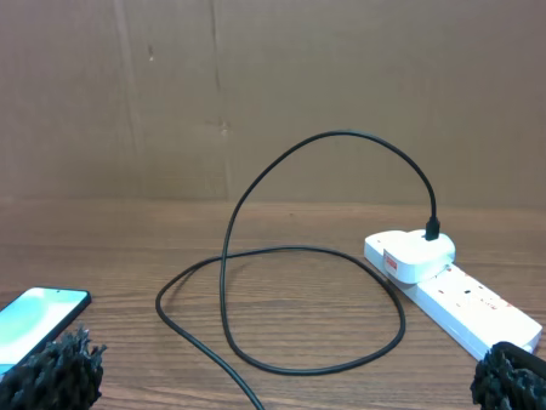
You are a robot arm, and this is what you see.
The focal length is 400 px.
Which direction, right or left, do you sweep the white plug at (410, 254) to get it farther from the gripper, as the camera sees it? right
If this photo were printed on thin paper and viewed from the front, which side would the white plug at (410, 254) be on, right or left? right
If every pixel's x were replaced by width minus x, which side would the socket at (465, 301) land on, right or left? left
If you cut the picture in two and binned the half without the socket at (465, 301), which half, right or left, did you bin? left
